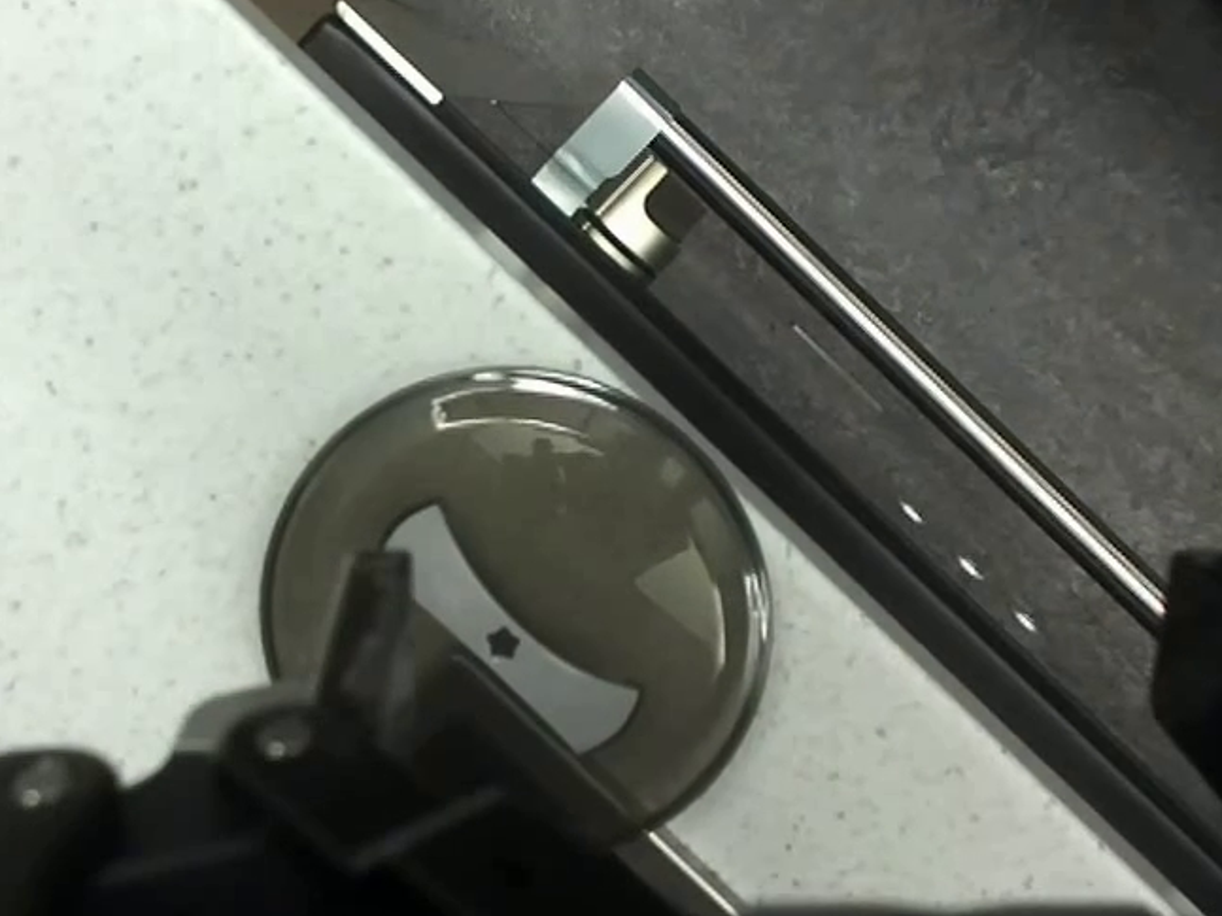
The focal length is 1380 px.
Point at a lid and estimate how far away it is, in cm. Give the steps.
Pixel: (569, 524)
Edge pixels: (308, 465), (759, 686)
Span in the image = √((759 − 308)² + (686 − 465)²) = 502 px
True span ≈ 10.9 cm
Distance = focal length × true span / span in the image = 1380 × 10.9 / 502 = 30.0 cm
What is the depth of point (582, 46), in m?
1.088
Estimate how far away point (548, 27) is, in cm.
108.9
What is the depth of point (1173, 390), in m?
1.085
